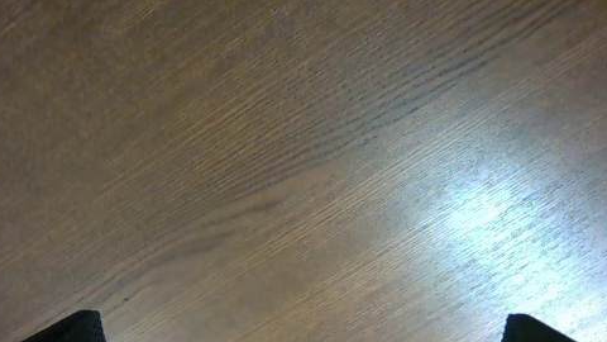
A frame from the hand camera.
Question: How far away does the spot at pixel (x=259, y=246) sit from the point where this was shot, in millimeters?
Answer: Somewhere near 278 mm.

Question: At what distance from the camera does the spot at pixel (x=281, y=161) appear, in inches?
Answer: It's roughly 10.3 in from the lens.

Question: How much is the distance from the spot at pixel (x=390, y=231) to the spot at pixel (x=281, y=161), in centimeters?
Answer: Best guess: 9.2 cm.

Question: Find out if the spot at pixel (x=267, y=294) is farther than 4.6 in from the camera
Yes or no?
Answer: yes

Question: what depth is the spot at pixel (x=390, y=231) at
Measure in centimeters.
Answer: Somewhere near 28.6 cm.

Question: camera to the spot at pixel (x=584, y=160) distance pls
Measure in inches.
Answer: 11.3 in, roughly.

